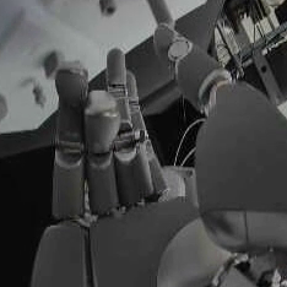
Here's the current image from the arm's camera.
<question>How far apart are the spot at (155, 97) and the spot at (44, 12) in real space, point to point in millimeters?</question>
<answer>863 mm.</answer>
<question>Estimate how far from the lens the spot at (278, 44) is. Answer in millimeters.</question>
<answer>814 mm.</answer>
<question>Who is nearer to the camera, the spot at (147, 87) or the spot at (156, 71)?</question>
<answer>The spot at (156, 71).</answer>
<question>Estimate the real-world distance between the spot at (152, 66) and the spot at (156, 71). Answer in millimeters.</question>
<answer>56 mm.</answer>
